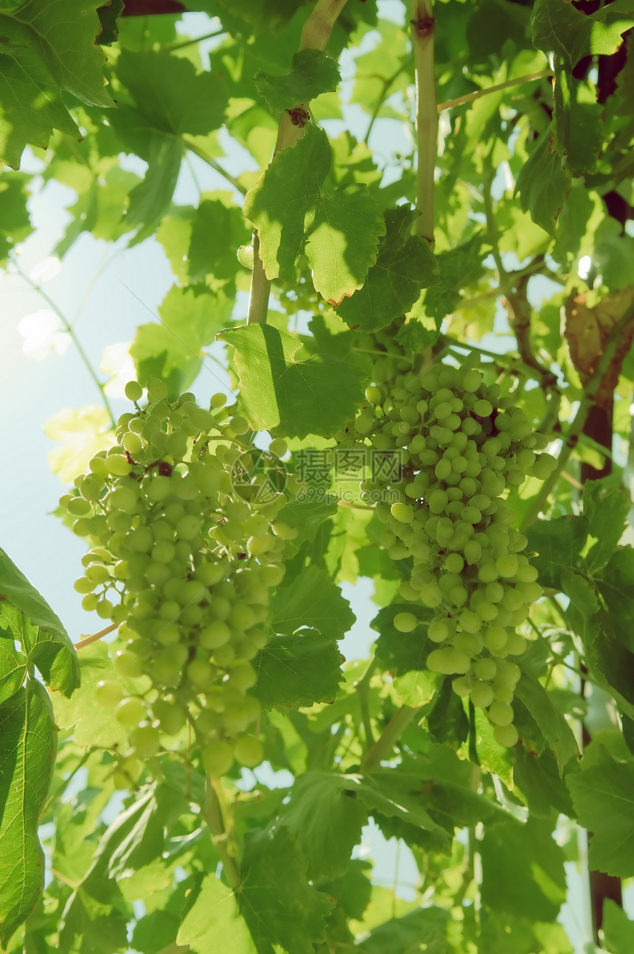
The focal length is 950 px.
Tip to tip, the green grape bunch at pixel (183, 571) measures about 24 cm.
A grasp on the green grape bunch at pixel (183, 571) requires a jaw opening of about 12 cm.
